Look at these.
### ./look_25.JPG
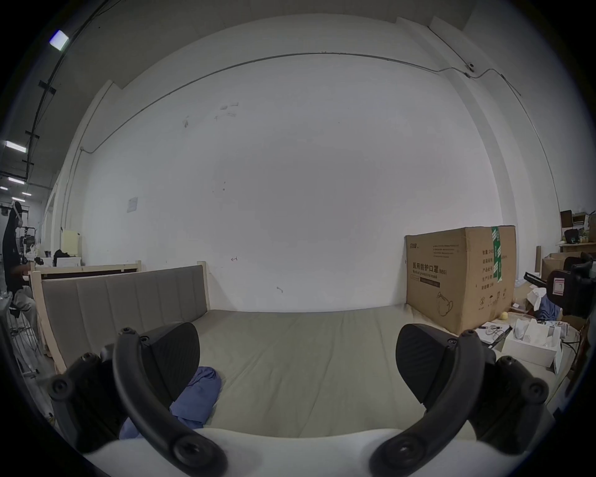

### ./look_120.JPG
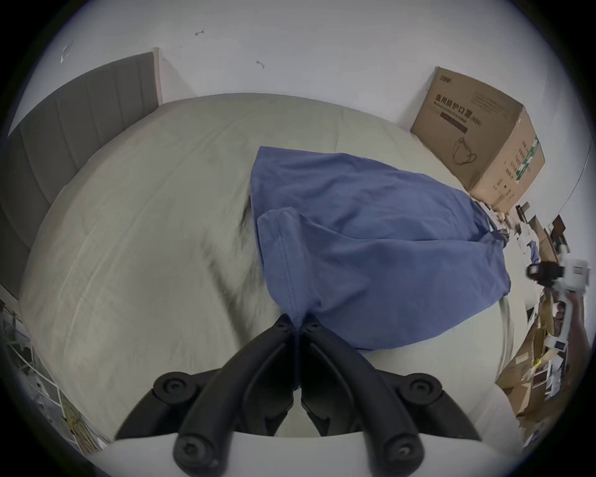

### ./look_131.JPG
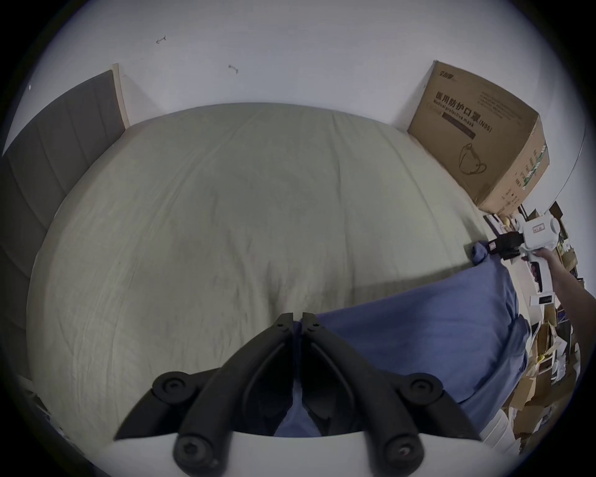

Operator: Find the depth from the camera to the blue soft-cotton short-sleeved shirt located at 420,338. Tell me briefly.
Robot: Roughly 14 cm from the viewpoint.
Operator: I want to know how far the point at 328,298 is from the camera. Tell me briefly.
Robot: Approximately 18 cm.
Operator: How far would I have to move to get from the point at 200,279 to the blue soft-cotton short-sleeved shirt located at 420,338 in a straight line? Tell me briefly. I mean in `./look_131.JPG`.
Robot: About 25 cm.
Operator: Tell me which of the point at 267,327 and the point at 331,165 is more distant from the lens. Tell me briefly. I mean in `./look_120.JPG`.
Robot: Farther: the point at 331,165
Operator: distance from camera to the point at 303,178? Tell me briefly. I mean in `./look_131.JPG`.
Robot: Looks like 30 cm.
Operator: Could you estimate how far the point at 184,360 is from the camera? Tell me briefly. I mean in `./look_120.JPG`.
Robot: About 11 cm from the camera.
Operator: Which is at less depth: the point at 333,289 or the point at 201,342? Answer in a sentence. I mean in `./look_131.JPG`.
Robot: That would be the point at 201,342.
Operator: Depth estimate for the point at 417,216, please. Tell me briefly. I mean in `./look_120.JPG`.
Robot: Somewhere near 25 cm.
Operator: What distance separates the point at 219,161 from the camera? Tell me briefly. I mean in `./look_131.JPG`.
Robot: About 30 cm from the camera.
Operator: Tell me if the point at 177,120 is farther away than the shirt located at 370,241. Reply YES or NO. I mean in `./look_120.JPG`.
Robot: YES
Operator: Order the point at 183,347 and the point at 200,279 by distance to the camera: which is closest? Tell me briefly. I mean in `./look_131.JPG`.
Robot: Should be the point at 183,347.
